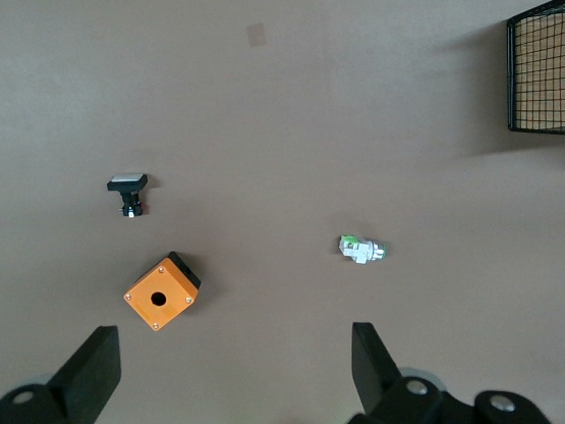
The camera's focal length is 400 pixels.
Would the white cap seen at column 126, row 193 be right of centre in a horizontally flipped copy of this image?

yes

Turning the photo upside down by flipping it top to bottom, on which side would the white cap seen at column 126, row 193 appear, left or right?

left

